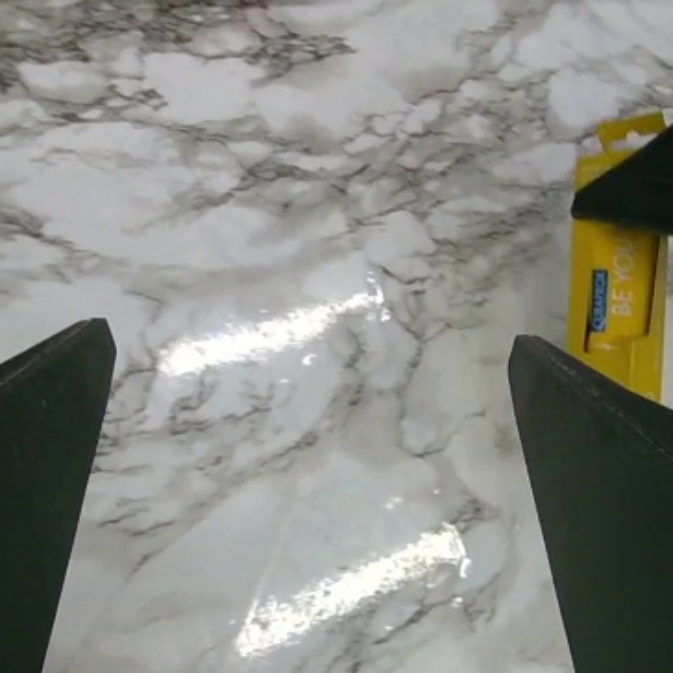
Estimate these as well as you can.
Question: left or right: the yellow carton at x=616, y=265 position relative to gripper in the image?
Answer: right

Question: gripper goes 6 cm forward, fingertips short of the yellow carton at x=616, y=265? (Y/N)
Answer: Y

